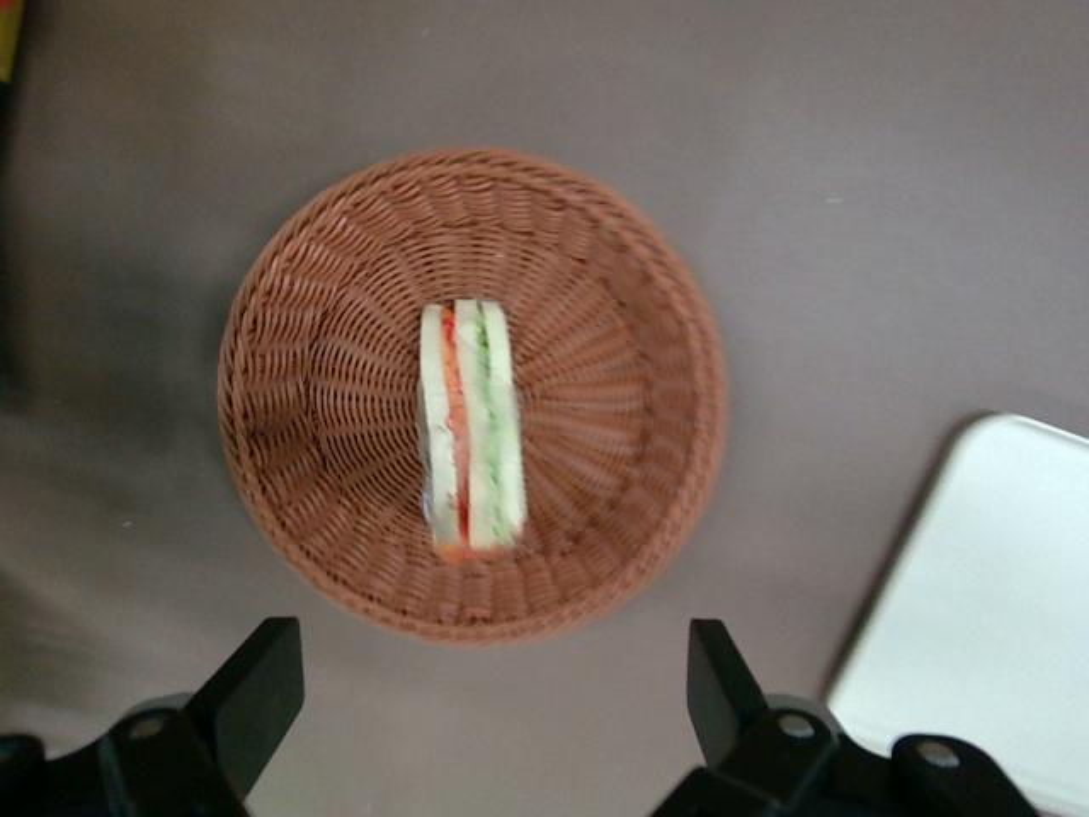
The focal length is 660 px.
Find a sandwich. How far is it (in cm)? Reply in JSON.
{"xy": [470, 426], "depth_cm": 34.7}
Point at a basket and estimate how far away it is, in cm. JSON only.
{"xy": [630, 307], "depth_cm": 40.4}
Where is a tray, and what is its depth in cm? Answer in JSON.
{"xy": [1004, 613], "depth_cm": 46.3}
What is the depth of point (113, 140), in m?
0.397
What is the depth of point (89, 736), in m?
0.491
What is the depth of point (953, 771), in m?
0.091
